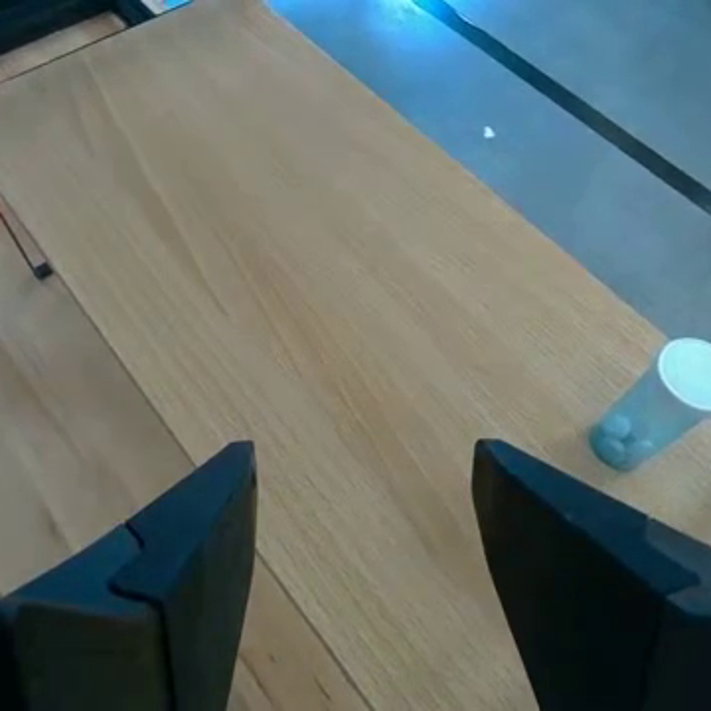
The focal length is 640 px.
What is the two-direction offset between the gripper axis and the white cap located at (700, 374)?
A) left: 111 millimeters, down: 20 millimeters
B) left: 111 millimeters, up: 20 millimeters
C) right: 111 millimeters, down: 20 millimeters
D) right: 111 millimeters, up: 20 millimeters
C
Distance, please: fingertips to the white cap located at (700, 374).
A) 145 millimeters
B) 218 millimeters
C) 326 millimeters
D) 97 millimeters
A
